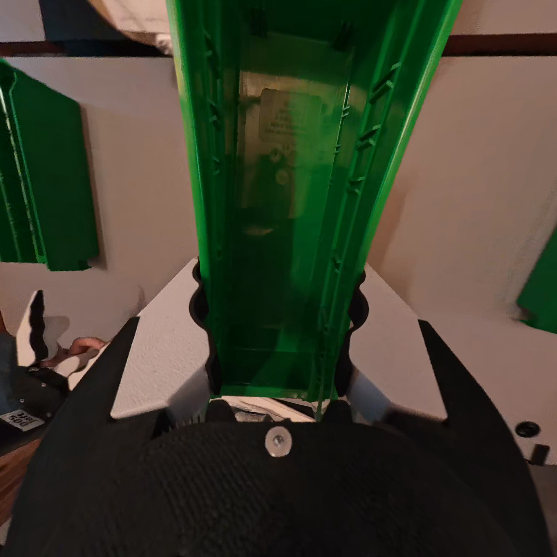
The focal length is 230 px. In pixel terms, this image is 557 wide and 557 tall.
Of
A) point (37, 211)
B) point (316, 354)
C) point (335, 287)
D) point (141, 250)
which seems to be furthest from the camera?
point (141, 250)

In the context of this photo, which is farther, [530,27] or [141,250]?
[141,250]

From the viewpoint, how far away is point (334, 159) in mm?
176

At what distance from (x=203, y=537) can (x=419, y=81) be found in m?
0.143

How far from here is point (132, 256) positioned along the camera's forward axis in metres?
0.460

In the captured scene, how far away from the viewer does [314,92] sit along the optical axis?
0.162 meters

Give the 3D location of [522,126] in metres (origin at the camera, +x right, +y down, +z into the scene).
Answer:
(0.306, -0.191, 0.292)

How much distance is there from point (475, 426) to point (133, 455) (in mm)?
77

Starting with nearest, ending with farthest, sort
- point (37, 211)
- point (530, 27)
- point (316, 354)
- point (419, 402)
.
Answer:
1. point (419, 402)
2. point (316, 354)
3. point (530, 27)
4. point (37, 211)

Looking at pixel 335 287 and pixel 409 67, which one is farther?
pixel 335 287

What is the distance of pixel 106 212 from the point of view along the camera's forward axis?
44.4 centimetres

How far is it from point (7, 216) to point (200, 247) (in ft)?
1.669

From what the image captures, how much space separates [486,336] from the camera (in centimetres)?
37.2

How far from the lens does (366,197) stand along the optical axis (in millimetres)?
117

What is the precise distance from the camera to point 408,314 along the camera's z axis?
0.089m

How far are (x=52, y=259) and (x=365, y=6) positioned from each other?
500 millimetres

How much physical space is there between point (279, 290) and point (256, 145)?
0.119 metres

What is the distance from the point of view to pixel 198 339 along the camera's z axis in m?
0.078

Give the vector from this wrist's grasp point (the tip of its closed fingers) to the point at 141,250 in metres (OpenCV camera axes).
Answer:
(-0.266, -0.040, 0.300)

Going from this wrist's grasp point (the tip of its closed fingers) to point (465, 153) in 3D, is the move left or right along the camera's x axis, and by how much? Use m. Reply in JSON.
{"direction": "right", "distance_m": 0.249}

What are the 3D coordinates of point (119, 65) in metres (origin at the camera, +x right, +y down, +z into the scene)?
(-0.249, -0.333, 0.366)

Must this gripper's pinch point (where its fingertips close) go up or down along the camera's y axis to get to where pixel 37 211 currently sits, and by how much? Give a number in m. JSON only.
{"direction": "up", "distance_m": 0.086}

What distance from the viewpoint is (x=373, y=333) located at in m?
0.080

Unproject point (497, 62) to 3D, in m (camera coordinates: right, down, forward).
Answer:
(0.262, -0.259, 0.280)

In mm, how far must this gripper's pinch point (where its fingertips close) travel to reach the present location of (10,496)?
1091

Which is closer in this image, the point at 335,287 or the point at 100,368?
the point at 100,368

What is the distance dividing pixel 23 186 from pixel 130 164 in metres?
0.183
